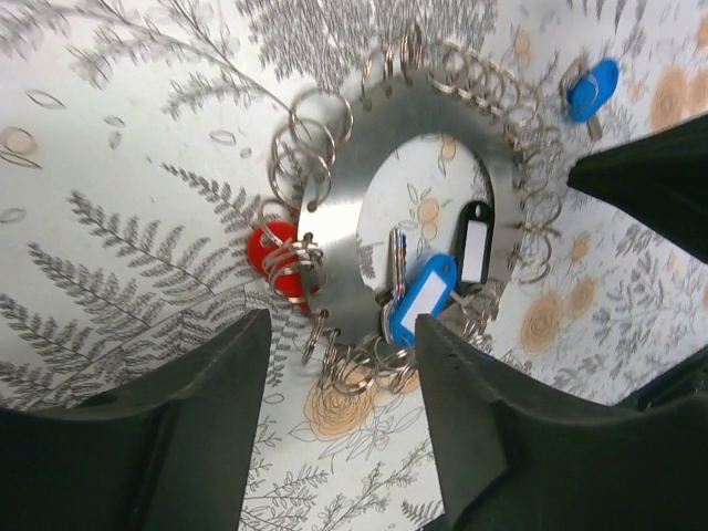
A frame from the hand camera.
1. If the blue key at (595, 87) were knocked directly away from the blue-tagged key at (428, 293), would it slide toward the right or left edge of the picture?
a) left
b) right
b
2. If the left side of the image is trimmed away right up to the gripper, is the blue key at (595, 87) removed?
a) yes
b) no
b
